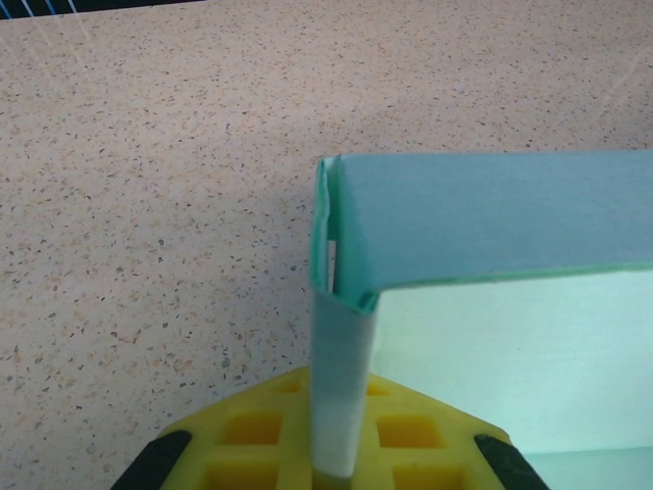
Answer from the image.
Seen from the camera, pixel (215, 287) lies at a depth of 22 cm.
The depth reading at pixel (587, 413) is 12 cm.
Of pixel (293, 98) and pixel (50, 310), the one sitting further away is pixel (293, 98).
